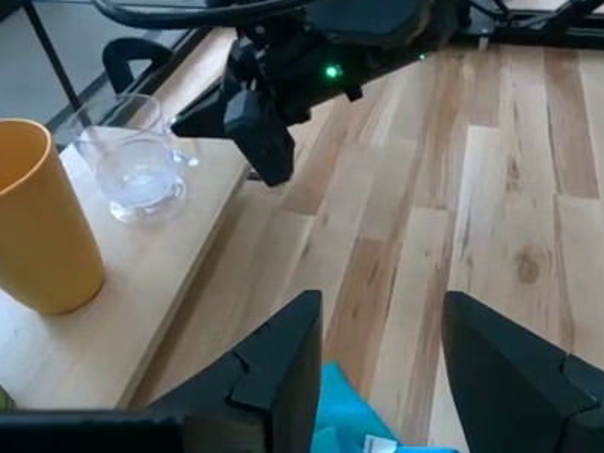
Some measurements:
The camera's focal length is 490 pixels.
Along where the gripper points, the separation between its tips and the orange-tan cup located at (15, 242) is 6.7 in.
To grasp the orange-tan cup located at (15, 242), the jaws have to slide left.
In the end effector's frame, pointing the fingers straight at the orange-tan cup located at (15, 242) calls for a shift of 8.1 in to the left and 1.9 in down.
